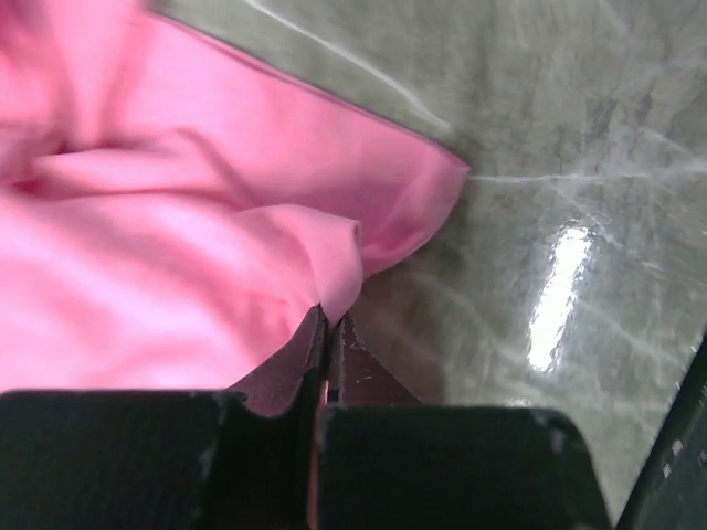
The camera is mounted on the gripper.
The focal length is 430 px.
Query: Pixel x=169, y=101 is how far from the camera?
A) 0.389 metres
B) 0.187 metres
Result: B
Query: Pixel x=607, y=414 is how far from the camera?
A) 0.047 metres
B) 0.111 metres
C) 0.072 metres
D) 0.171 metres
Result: D
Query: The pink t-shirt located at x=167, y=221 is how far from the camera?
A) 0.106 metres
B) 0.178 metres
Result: B
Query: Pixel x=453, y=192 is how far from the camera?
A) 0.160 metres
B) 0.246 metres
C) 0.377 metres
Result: A
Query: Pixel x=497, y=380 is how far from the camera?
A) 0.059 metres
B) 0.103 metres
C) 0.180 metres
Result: C
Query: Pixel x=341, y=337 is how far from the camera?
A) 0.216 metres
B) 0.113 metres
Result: B
